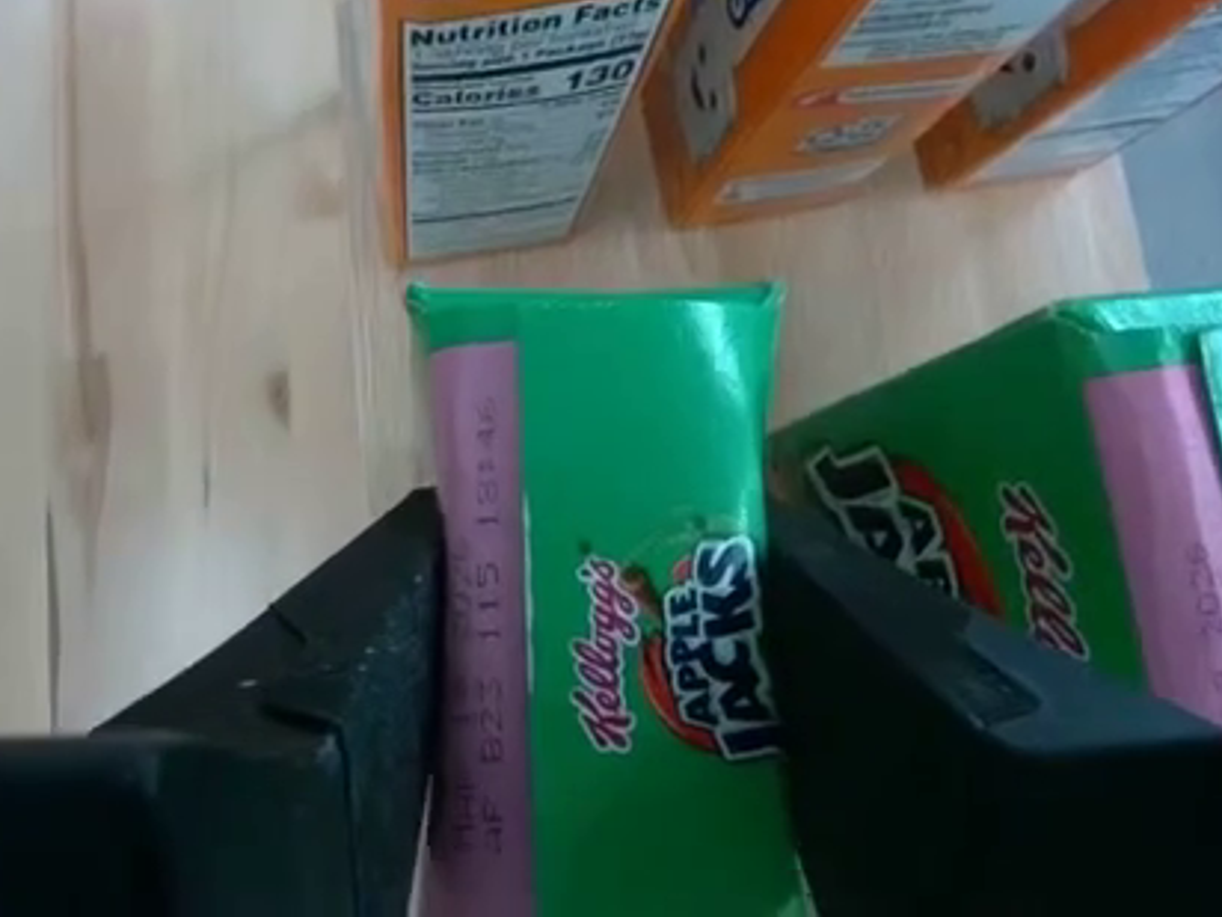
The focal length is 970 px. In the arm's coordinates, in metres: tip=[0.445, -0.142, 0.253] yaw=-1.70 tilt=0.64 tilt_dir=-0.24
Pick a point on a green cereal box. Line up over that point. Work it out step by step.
Green cereal box: at (1149, 473)
Where the gripper would land: (613, 539)
Error right in the picture ≈ 0.053 m
Error up in the picture ≈ 0.005 m
Picture right, in the arm's axes = (cos(yaw), sin(yaw)) = (cos(-1.70), sin(-1.70)) = (-0.129, -0.992)
Picture up, in the arm's axes = (-sin(yaw), cos(yaw)) = (0.992, -0.129)
Move = error right × picture right + error up × picture up = 0.053 × (-0.129, -0.992) + 0.005 × (0.992, -0.129) = (-0.002, -0.053) m
Goal = tip + move = (0.445, -0.142) + (-0.002, -0.053) = (0.443, -0.195) m
Distance to move = √((-0.002)² + (-0.053)²) = 0.053 m
Lined up before the move (within 0.02 m)? 0.053 ≥ 0.02, so no
